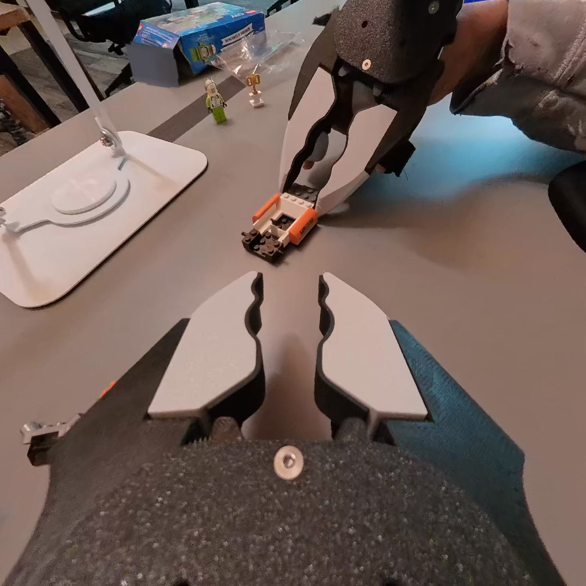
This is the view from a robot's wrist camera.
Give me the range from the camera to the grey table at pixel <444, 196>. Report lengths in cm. Approx. 23.0 centimetres.
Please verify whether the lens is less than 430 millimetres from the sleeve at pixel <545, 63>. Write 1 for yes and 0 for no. 1
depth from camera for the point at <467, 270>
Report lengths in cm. Approx. 18.9 centimetres.
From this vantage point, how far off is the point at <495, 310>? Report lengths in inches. Approx. 6.7 inches.
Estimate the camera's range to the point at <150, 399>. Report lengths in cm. Approx. 6.4 centimetres.
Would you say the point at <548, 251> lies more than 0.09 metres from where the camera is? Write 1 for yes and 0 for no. 1
